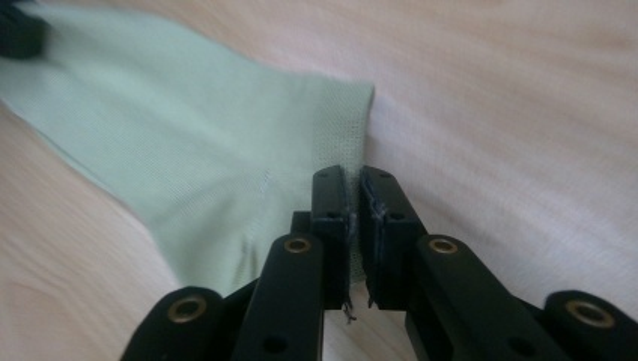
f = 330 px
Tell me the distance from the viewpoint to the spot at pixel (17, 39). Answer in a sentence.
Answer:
I'd say 13.7 centimeters.
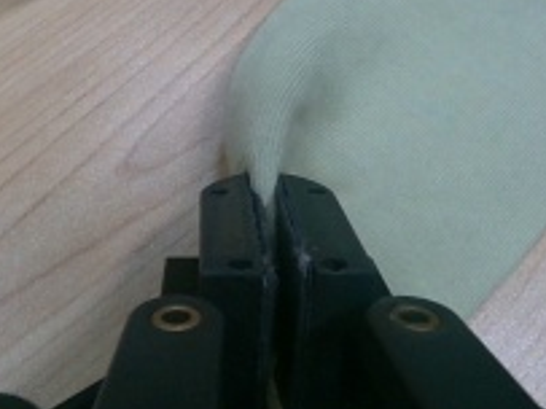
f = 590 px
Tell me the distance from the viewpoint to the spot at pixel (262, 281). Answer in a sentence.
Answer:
I'd say 7.6 centimeters.
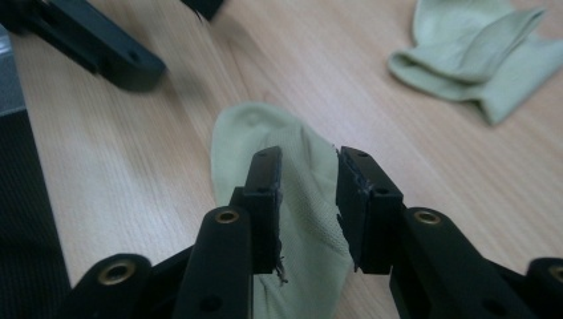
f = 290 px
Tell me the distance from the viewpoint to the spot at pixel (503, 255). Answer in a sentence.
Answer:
I'd say 13.7 centimeters.
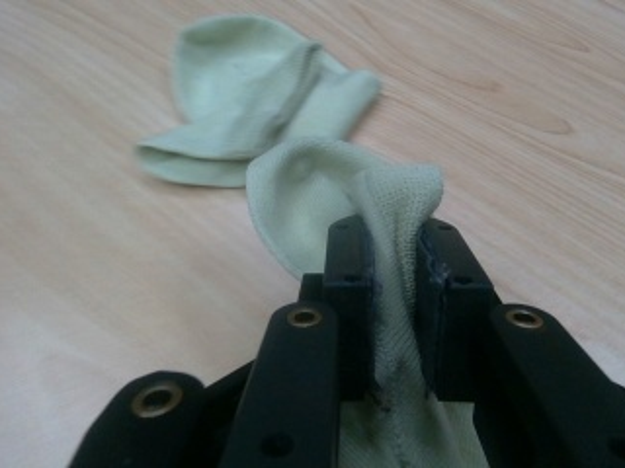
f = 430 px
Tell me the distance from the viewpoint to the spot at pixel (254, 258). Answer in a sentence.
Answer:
I'd say 17.3 centimeters.
